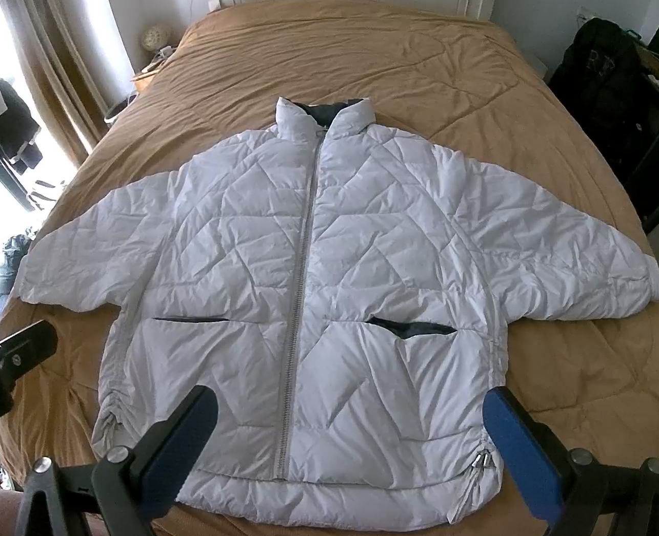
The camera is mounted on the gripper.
Prompt: Depth of point (132, 92) minus depth of point (354, 139)? Tell me briefly.
Response: The distance from the camera to point (132, 92) exceeds that to point (354, 139) by 0.97m.

Prompt: what depth is point (202, 67) at
Tell me briefly.
Response: The distance from the camera to point (202, 67) is 0.92m.

Prompt: What's the spatial distance between point (202, 67) and point (354, 139)? Tell me briefly.
Response: From point (202, 67) to point (354, 139) it is 0.81m.

Prompt: Who is nearer to the camera, point (232, 64) or point (382, 113)? Tell me briefly.
Response: Of point (232, 64) and point (382, 113), nearest the camera position is point (382, 113).

Prompt: What distance is point (250, 511) from the camera at? Tell me briefly.
Response: Seen from the camera, point (250, 511) lies at a depth of 0.26m.

Prompt: what is distance of point (430, 72) to the camera
Tell me briefly.
Response: From the viewpoint of this photo, point (430, 72) is 0.79m away.

